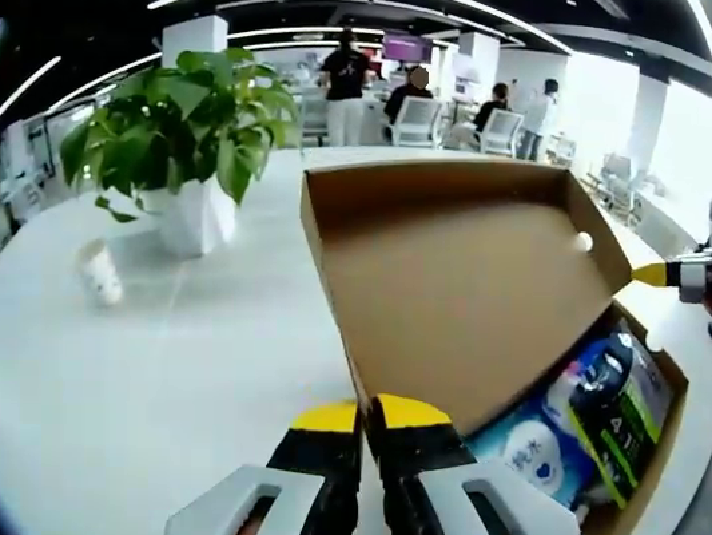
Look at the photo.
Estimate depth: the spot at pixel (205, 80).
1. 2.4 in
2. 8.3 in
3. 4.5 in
2
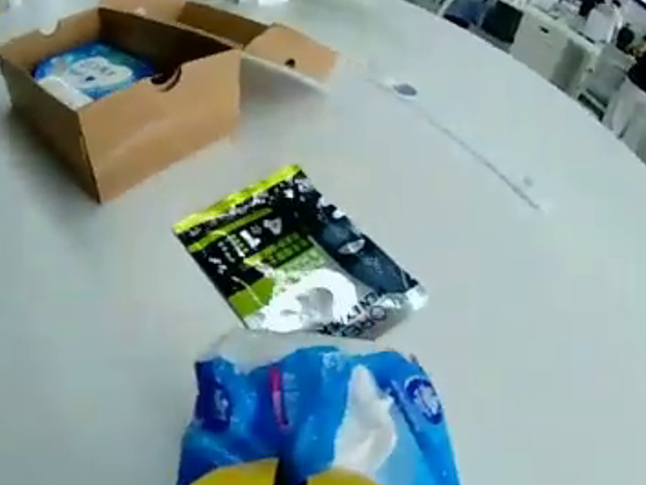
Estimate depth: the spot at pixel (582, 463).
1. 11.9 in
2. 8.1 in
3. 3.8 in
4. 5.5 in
2
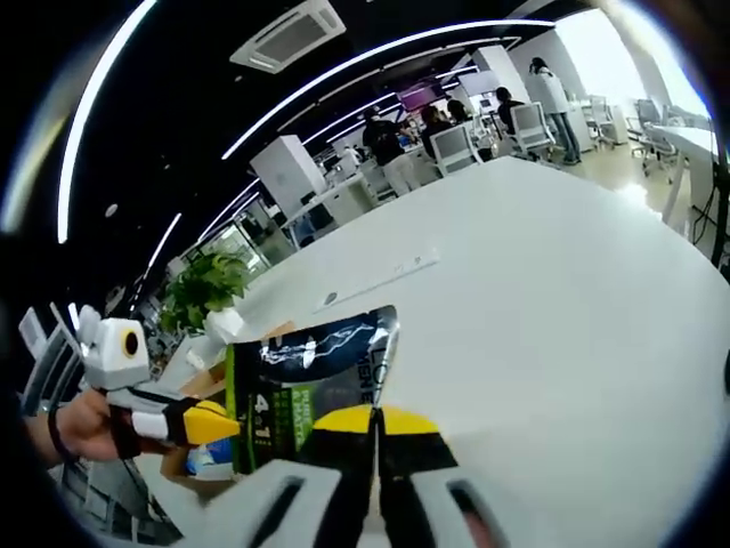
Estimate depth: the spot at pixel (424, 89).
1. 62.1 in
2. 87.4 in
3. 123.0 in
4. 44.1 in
2
